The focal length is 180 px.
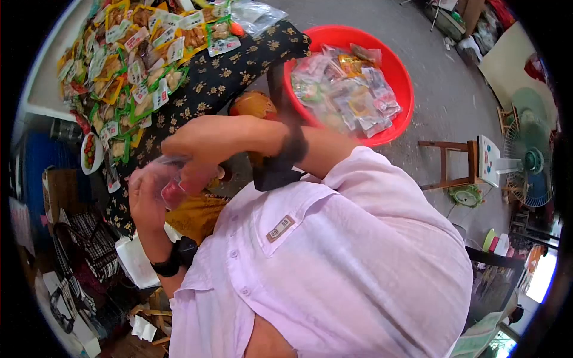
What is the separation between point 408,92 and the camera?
684mm

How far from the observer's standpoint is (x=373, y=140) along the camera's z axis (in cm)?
73.4

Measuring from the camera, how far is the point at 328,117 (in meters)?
0.742

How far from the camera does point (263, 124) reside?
0.674ft

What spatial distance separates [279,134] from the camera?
21.5 centimetres

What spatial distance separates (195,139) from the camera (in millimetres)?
188

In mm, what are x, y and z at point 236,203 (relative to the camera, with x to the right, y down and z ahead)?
(-101, 49, 351)

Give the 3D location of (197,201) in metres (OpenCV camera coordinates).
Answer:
(-0.247, 0.059, 0.452)

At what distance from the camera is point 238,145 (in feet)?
0.652

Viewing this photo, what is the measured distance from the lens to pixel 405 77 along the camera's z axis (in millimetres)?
669

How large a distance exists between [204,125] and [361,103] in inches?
29.72

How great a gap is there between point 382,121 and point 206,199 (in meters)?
0.784

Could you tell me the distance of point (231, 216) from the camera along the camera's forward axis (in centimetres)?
32.1

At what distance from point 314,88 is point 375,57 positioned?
1.362ft

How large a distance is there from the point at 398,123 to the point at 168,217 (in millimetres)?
985

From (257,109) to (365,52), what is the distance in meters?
0.786

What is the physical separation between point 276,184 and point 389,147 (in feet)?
2.799

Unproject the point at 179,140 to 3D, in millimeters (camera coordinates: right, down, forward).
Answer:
(-131, -47, 189)
